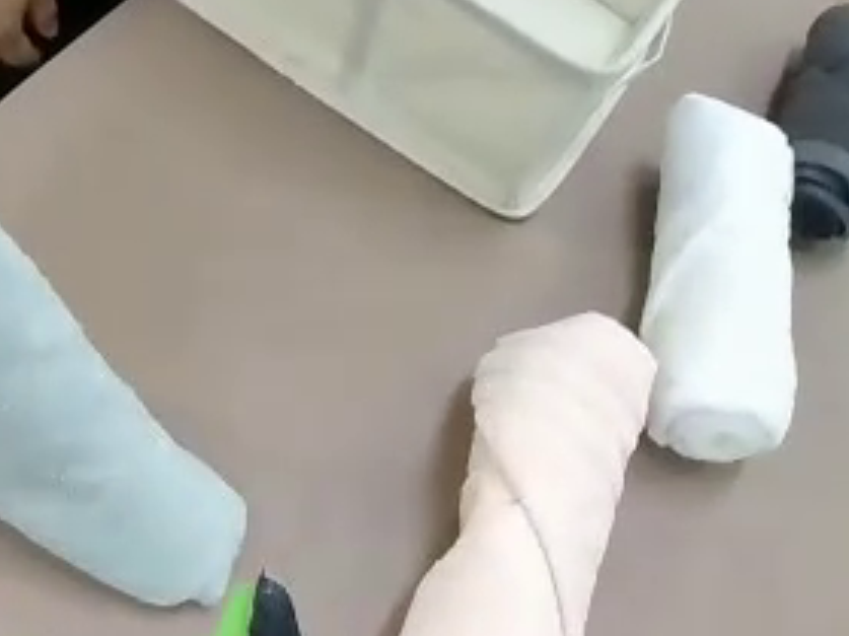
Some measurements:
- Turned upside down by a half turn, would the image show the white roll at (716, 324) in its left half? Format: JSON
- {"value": "yes"}
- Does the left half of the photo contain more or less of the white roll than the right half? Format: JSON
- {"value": "less"}
